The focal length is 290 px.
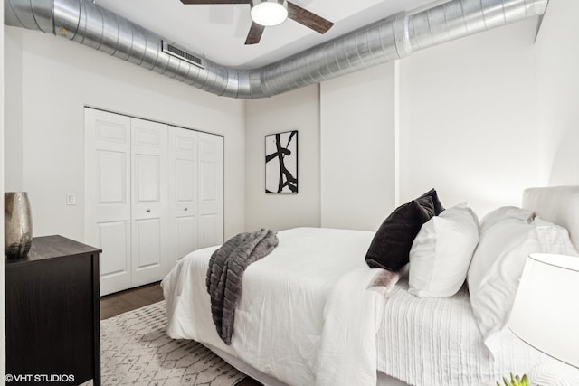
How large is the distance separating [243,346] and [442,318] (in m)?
1.02

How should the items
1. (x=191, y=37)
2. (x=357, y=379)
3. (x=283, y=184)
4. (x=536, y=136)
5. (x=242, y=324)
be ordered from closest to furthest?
1. (x=357, y=379)
2. (x=242, y=324)
3. (x=536, y=136)
4. (x=191, y=37)
5. (x=283, y=184)

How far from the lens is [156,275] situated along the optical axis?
11.8 feet

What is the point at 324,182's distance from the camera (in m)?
3.68

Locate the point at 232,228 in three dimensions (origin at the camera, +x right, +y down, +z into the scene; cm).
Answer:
(-88, 55, 452)

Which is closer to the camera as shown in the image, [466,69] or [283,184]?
[466,69]

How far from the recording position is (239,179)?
4594 millimetres

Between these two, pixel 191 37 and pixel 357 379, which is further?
pixel 191 37

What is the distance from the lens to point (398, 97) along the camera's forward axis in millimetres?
3201

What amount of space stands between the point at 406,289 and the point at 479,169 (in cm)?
204

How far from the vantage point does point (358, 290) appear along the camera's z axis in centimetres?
128

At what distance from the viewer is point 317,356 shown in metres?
1.26

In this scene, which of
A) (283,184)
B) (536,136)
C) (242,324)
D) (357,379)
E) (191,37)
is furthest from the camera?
(283,184)

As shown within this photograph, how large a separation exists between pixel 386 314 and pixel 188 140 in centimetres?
341

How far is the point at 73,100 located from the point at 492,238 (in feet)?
11.7

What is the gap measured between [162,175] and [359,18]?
2.83 m

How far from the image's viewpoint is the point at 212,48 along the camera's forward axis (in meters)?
3.40

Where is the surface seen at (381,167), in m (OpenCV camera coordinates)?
(1.02, -0.28, 3.23)

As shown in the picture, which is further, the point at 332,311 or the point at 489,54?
the point at 489,54

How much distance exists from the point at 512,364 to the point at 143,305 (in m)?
2.95

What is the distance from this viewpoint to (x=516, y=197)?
2650 mm

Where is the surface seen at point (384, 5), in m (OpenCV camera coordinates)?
(0.90, -1.76, 2.72)

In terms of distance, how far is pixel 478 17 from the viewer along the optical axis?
7.53 ft
